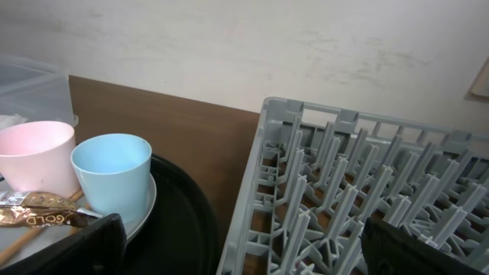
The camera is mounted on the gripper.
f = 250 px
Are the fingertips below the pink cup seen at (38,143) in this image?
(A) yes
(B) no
A
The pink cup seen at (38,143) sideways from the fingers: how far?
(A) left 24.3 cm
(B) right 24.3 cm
A
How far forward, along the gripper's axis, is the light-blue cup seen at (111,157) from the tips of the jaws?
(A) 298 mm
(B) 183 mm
B
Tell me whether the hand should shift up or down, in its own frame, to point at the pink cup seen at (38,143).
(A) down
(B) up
A
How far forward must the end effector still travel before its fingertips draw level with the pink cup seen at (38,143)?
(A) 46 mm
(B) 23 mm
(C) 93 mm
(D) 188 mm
D
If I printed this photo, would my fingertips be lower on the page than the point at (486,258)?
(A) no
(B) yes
A
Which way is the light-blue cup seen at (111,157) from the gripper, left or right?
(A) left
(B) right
A
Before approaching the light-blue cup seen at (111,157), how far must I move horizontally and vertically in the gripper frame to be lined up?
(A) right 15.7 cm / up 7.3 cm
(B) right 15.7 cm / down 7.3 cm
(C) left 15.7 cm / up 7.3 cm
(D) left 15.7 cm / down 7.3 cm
D
